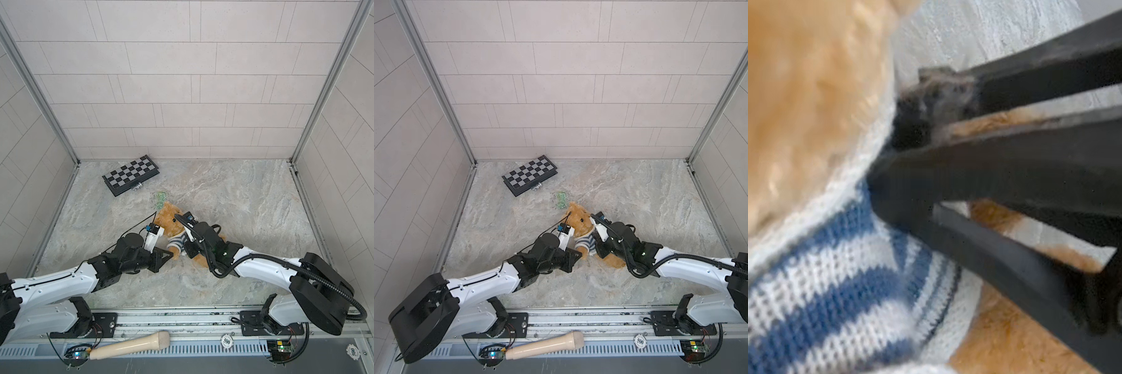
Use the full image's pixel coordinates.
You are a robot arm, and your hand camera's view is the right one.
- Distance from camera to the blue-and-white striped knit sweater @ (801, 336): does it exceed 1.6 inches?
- Yes
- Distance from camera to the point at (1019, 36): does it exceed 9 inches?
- Yes
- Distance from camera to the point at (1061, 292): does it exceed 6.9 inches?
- No
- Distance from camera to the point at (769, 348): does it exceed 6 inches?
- No
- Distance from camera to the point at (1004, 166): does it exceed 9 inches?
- No
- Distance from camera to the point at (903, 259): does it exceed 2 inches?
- Yes
